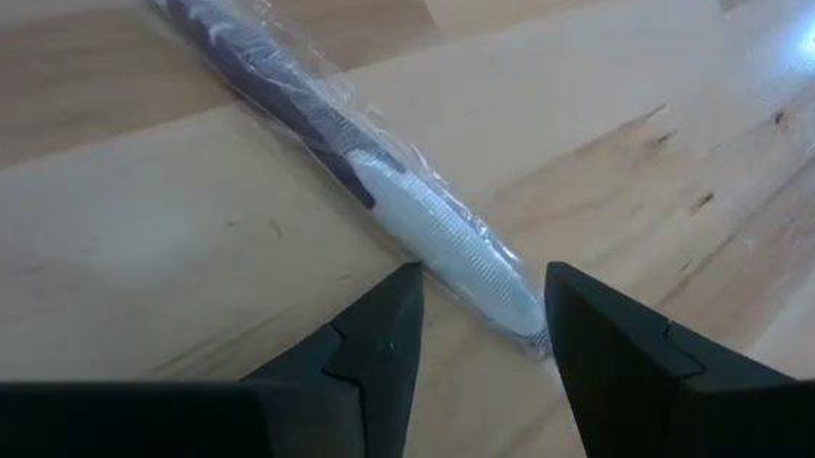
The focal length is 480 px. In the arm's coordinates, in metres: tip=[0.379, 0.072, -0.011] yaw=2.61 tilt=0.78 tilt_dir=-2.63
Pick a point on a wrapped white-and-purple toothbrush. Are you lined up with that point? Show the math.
Wrapped white-and-purple toothbrush: pixel (318, 129)
Going straight down, the gripper lands at: (488, 281)
Error right in the picture: about -0.042 m
Error up in the picture: about 0.029 m
Picture right, in the arm's axes = (cos(yaw), sin(yaw)) = (cos(2.61), sin(2.61)) = (-0.862, 0.507)
Picture up, in the arm's axes = (-sin(yaw), cos(yaw)) = (-0.507, -0.862)
Move = error right * picture right + error up * picture up = -0.042 * (-0.862, 0.507) + 0.029 * (-0.507, -0.862) = (0.022, -0.046) m
Goal = tip + move = (0.379, 0.072) + (0.022, -0.046) = (0.401, 0.026) m
Distance to move = sqrt(0.022^2 + (-0.046)^2) = 0.051 m
Lined up (within 0.02 m)? 0.051 >= 0.02, so no
